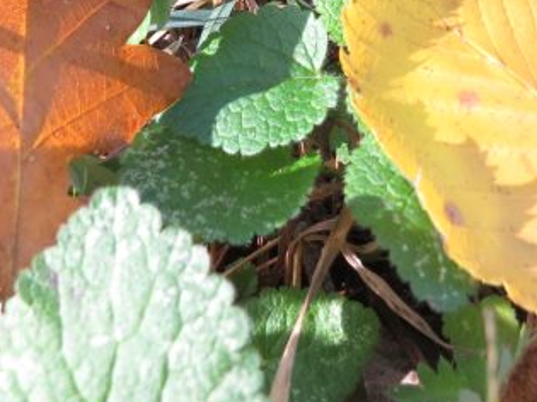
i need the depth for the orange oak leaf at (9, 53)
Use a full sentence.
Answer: The orange oak leaf at (9, 53) has a depth from the camera of 24.5cm.
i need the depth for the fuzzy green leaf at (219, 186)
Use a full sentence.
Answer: The fuzzy green leaf at (219, 186) has a depth from the camera of 24.8cm.
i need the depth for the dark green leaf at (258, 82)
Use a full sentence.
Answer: The dark green leaf at (258, 82) has a depth from the camera of 25.6cm.
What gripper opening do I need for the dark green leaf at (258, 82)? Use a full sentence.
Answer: The span of the dark green leaf at (258, 82) from edge to edge is 2.6cm.
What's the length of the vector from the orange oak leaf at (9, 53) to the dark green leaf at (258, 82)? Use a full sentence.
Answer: The distance separating the orange oak leaf at (9, 53) and the dark green leaf at (258, 82) is roughly 3.8cm.
